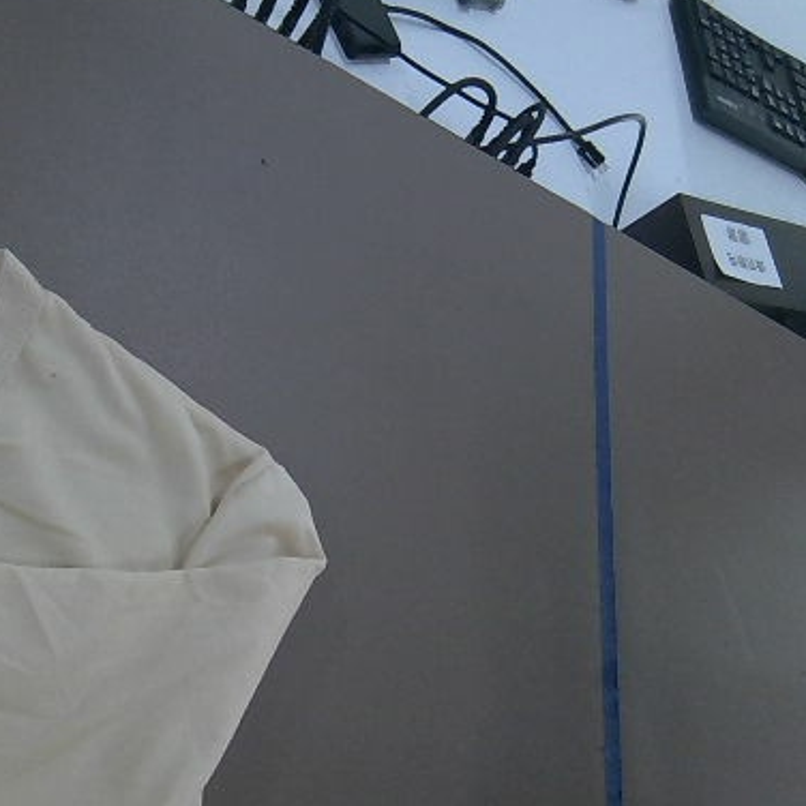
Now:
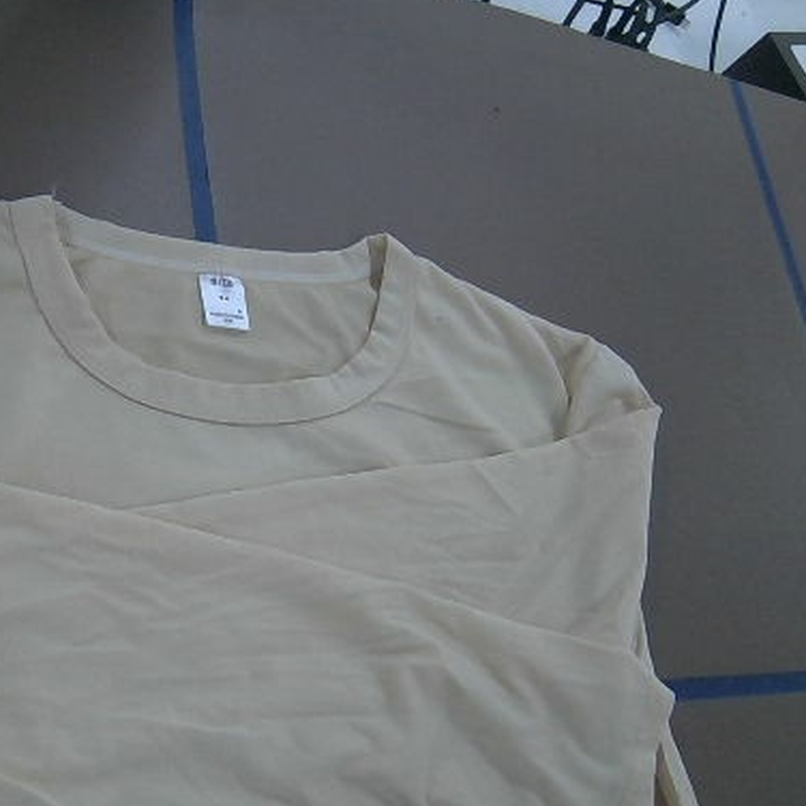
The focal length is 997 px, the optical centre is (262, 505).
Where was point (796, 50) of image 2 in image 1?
[706, 220]
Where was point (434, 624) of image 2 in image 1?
out of view
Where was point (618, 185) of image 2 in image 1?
[396, 290]
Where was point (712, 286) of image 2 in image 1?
[484, 437]
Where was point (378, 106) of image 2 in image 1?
[85, 109]
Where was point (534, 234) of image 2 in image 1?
[251, 314]
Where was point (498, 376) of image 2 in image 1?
[116, 468]
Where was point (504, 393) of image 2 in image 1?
[116, 492]
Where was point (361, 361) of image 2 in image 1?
out of view
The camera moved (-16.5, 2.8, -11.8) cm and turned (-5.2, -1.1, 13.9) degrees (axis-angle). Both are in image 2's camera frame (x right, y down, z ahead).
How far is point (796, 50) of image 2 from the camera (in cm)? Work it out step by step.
Same point in image 1: (706, 220)
Lens distortion: small
Without the rotation = (706, 220) rotated by (5.2, 1.1, -13.9) degrees = (649, 11)
Disparity in x = 649 - 796 = -147 px
Pixels from centre = 649 - 262 = 387 px
Depth = (focal length × move right - pixels from centre × move ahead) / disparity = (997 × (-16.5) - 387 × (-11.8)) / (-147) = (-16450.5 - (-4566.6)) / (-147) = -11883.9 / (-147) = 80.8 cm
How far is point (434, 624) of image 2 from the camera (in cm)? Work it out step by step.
Same point in image 1: out of view, so can't triangulate
Depth ≈ 41.2 cm
